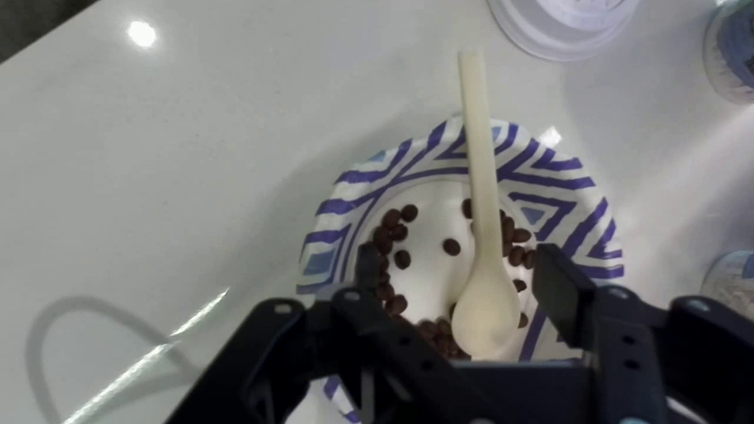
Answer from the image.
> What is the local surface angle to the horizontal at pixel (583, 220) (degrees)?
57 degrees.
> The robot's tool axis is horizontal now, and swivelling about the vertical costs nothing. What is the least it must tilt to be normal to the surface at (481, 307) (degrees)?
71 degrees.
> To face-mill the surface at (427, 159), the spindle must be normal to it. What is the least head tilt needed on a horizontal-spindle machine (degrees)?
28 degrees.
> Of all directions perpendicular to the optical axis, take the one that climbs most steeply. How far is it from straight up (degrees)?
76 degrees.
